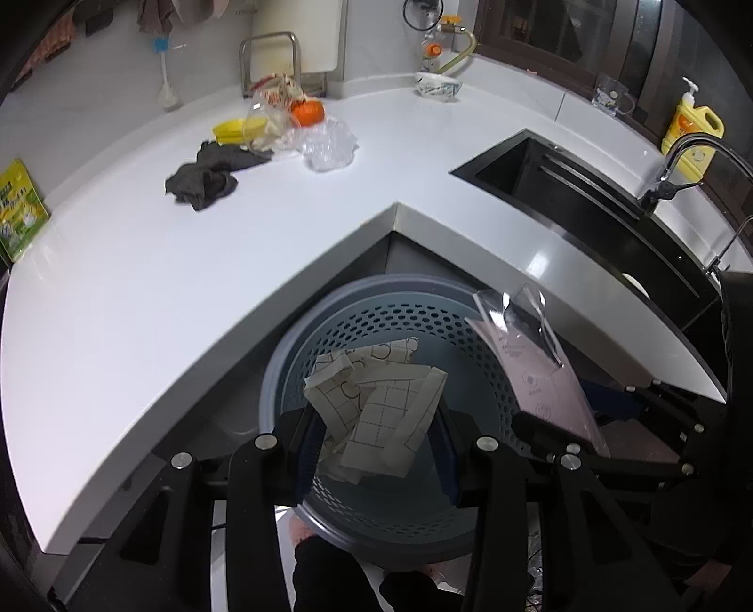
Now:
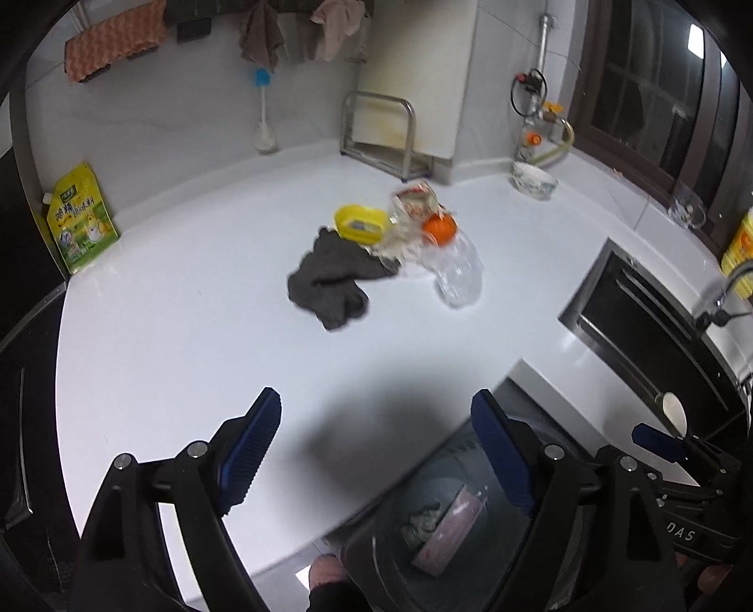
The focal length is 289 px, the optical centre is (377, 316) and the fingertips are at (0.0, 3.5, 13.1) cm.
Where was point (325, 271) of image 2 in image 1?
[197, 166]
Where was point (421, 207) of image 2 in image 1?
[278, 92]
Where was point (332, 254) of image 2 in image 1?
[210, 157]
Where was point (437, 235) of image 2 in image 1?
[301, 117]
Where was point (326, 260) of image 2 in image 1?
[203, 161]
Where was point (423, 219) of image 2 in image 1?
[285, 105]
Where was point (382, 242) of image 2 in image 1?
[259, 142]
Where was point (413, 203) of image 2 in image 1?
[270, 91]
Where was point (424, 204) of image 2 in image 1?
[281, 89]
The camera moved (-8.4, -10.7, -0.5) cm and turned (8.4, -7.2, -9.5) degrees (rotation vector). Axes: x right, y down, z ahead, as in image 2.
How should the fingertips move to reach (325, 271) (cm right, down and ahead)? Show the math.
Match in image 1: (197, 166)
Lens distortion: too large to triangulate
Depth by eye: about 28.7 cm
Right of the camera = (x - centre x) * depth / focal length = (325 - 377) * 28.7 / 289 = -5.2 cm
Down from the camera = (y - centre y) * depth / focal length = (271 - 316) * 28.7 / 289 = -4.5 cm
From the fingertips = (right, down, depth) - fingertips = (-5.2, -4.5, 28.7) - (0.0, 3.5, 13.1) = (-5.2, -8.0, 15.6) cm
If I closed now, would that point be between the fingertips? no
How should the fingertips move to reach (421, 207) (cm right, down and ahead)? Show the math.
Match in image 1: (278, 92)
Lens distortion: too large to triangulate
Depth by eye: about 28.4 cm
Right of the camera: about 4.7 cm
Down from the camera: about -11.3 cm
From the fingertips = (right, down, depth) - fingertips = (4.7, -11.3, 28.4) - (0.0, 3.5, 13.1) = (4.7, -14.8, 15.3) cm
If I closed now, would that point be between the fingertips? no
